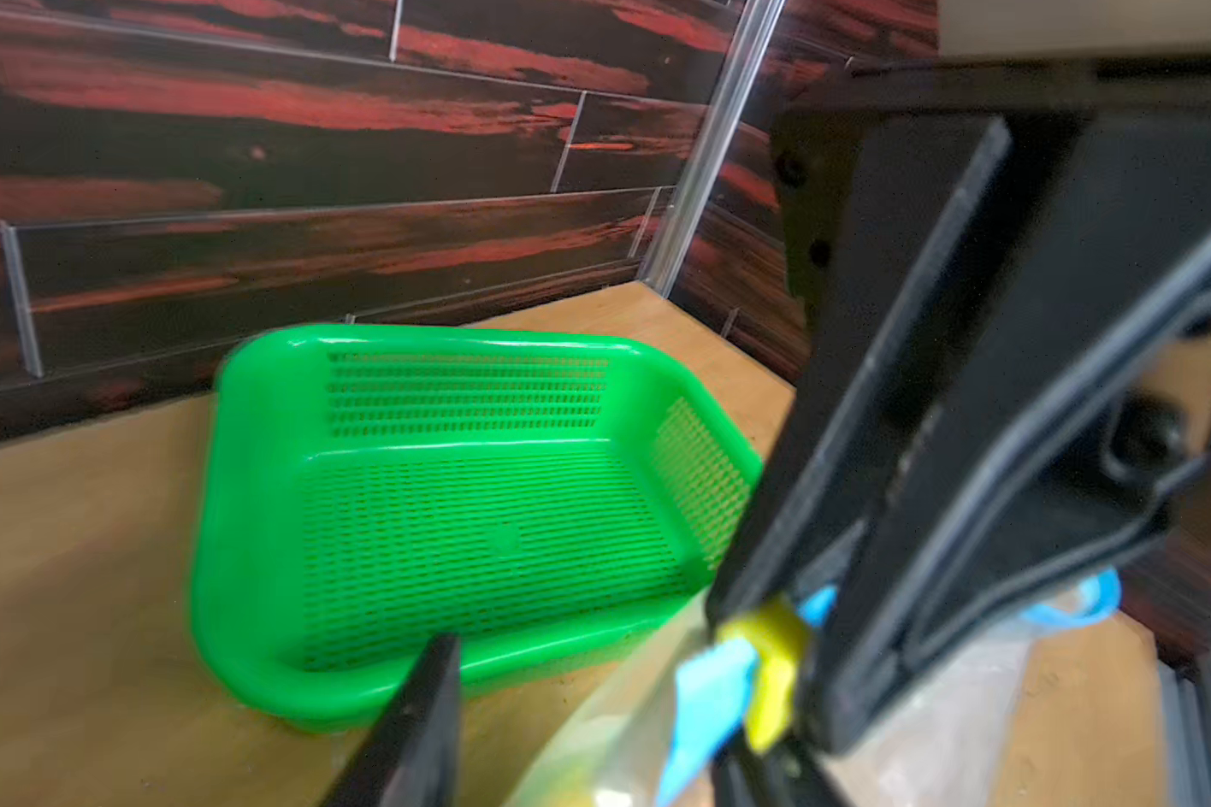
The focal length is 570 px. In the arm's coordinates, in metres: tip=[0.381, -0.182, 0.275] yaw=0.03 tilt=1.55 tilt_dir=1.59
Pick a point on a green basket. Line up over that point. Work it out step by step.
Green basket: at (495, 485)
Spot straight below the gripper: below the picture
Offset right in the picture ≈ 0.005 m
Offset up in the picture ≈ 0.297 m
Picture right, in the arm's axes = (cos(yaw), sin(yaw)) = (cos(0.03), sin(0.03)) = (1.000, 0.030)
Picture up, in the arm's axes = (-sin(yaw), cos(yaw)) = (-0.030, 1.000)
Move = offset right · picture right + offset up · picture up = 0.005 · (1.000, 0.030) + 0.297 · (-0.030, 1.000) = (-0.004, 0.297) m
Goal = tip + move = (0.381, -0.182) + (-0.004, 0.297) = (0.377, 0.115) m
Distance to move = √((-0.004)² + 0.297²) = 0.297 m
Lined up to begin with (within 0.02 m)? 0.297 ≥ 0.02, so no
